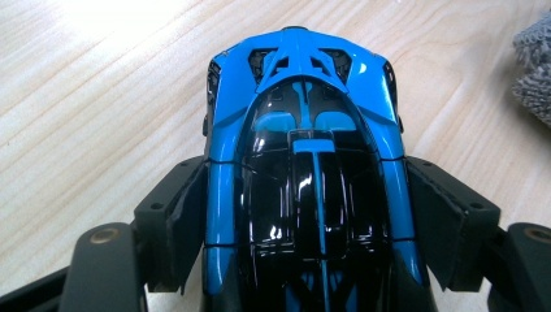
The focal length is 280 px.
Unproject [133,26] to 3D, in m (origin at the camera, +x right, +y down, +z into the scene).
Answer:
(-0.068, -0.063, 0.136)

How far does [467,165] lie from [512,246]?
2.79 inches

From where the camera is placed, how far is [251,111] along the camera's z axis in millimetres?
85

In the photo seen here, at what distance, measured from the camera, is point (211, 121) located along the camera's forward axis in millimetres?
88

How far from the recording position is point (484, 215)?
6.0cm

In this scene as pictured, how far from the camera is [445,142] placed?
0.394 feet

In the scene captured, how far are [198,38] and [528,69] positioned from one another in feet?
0.481

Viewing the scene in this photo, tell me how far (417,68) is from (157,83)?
121 millimetres

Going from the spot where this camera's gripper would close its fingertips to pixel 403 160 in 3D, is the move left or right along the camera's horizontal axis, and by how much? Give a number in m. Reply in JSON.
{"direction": "right", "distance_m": 0.027}

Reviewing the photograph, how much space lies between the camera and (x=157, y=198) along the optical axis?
67 mm

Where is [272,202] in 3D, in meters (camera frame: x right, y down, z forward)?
(-0.001, 0.012, 0.074)

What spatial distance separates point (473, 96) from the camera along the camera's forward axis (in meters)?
0.129

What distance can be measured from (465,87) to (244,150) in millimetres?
114

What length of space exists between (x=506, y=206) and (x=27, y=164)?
189 mm

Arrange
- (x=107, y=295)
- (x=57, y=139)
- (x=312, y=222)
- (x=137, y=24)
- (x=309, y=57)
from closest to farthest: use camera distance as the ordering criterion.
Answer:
(x=107, y=295)
(x=312, y=222)
(x=309, y=57)
(x=57, y=139)
(x=137, y=24)

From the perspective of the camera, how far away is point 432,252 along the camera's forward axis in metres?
0.072

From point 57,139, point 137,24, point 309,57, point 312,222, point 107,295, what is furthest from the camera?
point 137,24

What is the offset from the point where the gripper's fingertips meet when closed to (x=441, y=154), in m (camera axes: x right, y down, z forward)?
(0.060, -0.007, 0.006)

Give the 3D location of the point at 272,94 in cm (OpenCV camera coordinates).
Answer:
(-0.1, -1.9, 8.7)

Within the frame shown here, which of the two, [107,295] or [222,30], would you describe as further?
[222,30]

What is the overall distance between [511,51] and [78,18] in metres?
0.215

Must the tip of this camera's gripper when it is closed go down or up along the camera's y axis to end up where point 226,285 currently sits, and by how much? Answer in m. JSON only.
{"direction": "down", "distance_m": 0.025}

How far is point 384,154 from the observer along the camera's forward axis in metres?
0.082

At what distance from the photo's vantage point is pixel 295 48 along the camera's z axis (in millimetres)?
94

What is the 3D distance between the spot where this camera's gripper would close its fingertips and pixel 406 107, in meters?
0.058

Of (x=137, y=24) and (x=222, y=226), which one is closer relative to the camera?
(x=222, y=226)

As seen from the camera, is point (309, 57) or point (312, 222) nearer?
point (312, 222)
